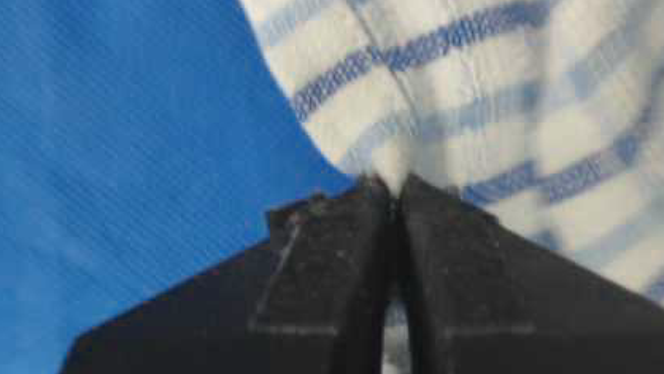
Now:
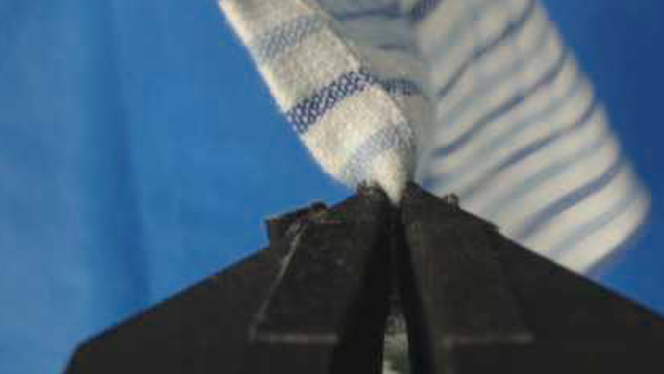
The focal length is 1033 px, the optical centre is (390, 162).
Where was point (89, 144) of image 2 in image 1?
out of view
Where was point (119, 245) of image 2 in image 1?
out of view
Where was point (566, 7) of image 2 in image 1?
out of view
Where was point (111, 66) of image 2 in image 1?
out of view
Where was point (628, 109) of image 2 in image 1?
out of view
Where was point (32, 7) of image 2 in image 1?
out of view
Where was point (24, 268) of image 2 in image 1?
out of view
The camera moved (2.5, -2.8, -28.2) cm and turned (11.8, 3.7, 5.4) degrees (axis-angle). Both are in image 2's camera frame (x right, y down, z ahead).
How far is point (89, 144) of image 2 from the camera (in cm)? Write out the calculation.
Match in image 1: out of view, so can't triangulate
Estimated depth ≈ 39.4 cm
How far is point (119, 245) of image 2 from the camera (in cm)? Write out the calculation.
Match in image 1: out of view, so can't triangulate
Estimated depth ≈ 40.4 cm
